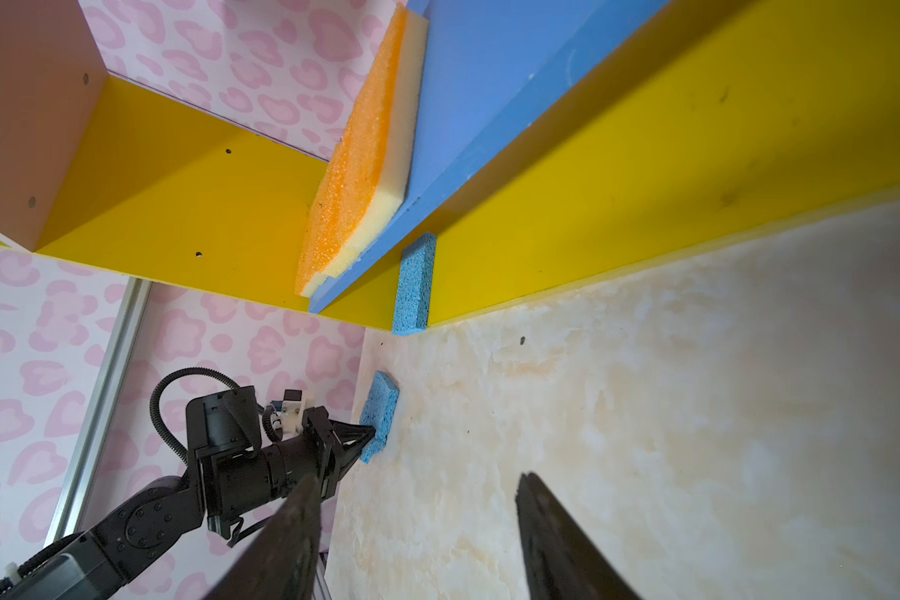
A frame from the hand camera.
Advising a photographer using on-camera flash on two matching objects: which risks being overexposed, the blue sponge located at <384, 393> or the orange-over-yellow rectangular sponge located at <357, 201>?
=> the orange-over-yellow rectangular sponge
If y counts upward from the bottom of the image, does min(y of the blue sponge located at <384, 393>, y of the orange-over-yellow rectangular sponge located at <357, 201>) equal the y of the blue sponge located at <384, 393>?
=> yes
Would the lens need a shorter focus distance for the blue sponge located at <384, 393> than for the orange-over-yellow rectangular sponge located at <357, 201>?
=> no
